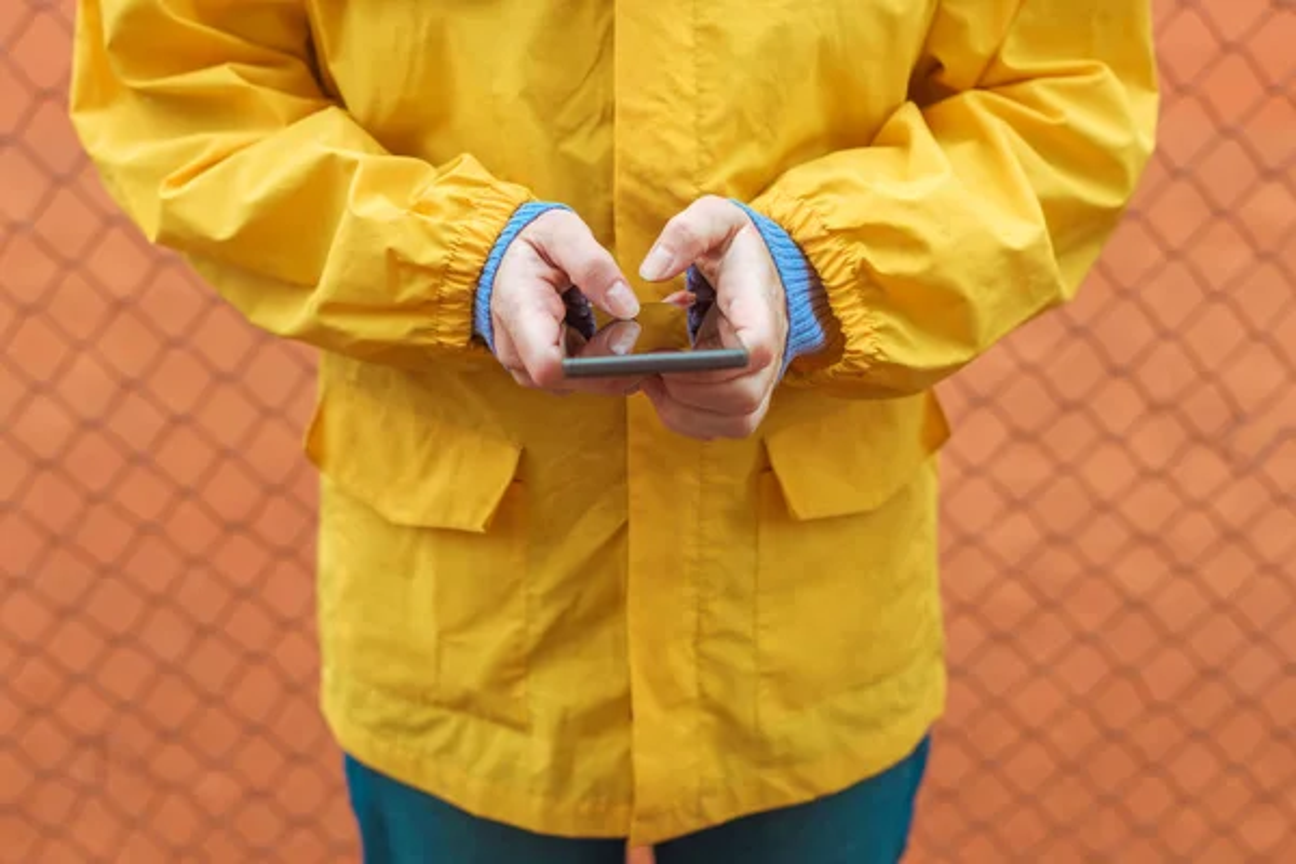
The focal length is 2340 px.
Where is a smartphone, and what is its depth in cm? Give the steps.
Pixel: (659, 346)
Endpoints: (562, 361), (744, 348)
Size in pixels = √((744 − 562)² + (361 − 348)²) = 182 px
Physical size ≈ 7.4 cm
Distance = focal length × physical size / size in pixels = 2340 × 7.4 / 182 = 95.1 cm
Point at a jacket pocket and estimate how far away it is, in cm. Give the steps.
Pixel: (420, 554)
Endpoints: (368, 394), (471, 713)
Size in pixels = √((471 − 368)² + (713 − 394)²) = 335 px
Physical size ≈ 15.5 cm
Distance = focal length × physical size / size in pixels = 2340 × 15.5 / 335 = 108.3 cm
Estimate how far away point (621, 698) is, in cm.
108.0
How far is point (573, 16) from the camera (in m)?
0.986
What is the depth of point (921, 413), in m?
1.119
